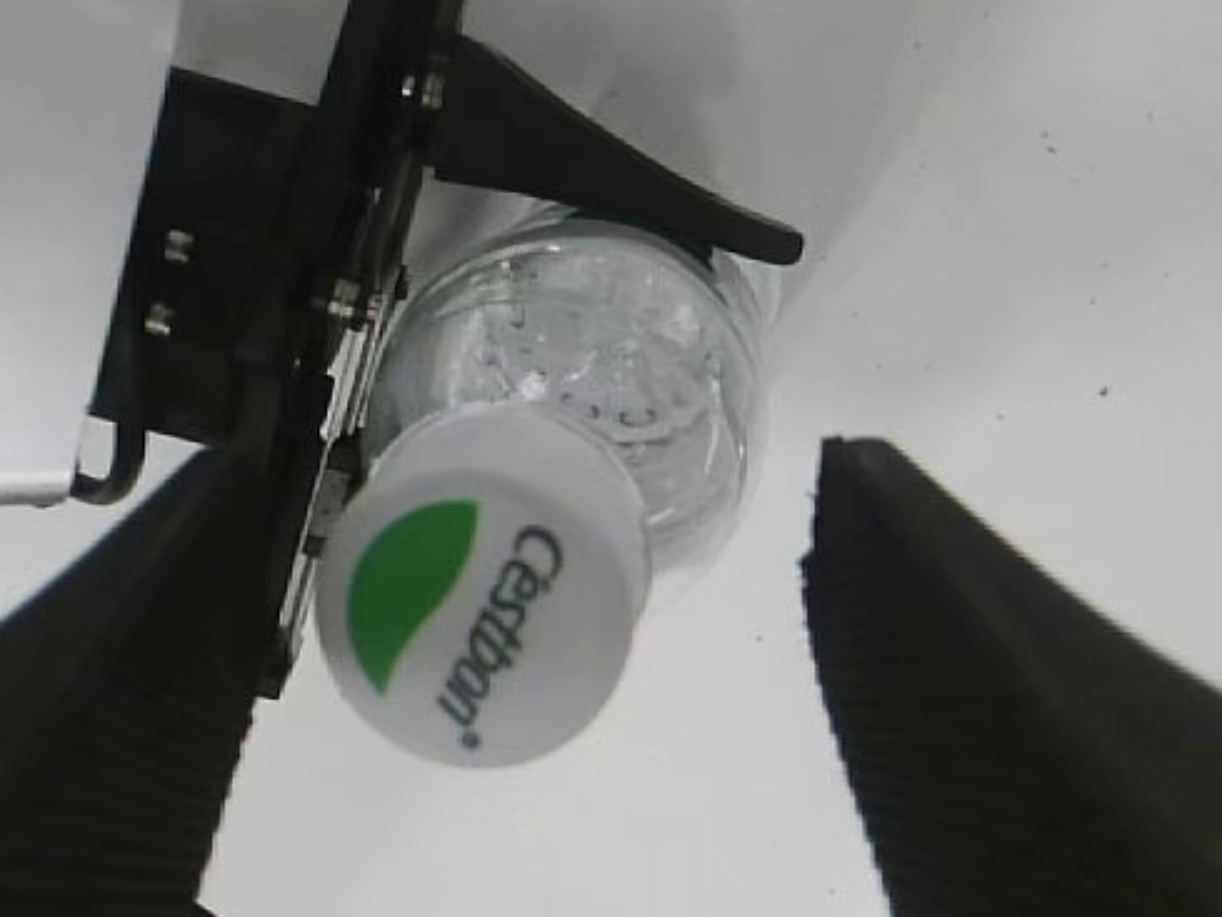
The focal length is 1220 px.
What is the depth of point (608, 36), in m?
0.300
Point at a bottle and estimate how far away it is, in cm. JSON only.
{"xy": [558, 431], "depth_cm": 13.8}
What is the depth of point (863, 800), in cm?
10.8
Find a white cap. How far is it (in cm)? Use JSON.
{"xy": [486, 568], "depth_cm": 12.5}
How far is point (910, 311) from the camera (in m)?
0.295
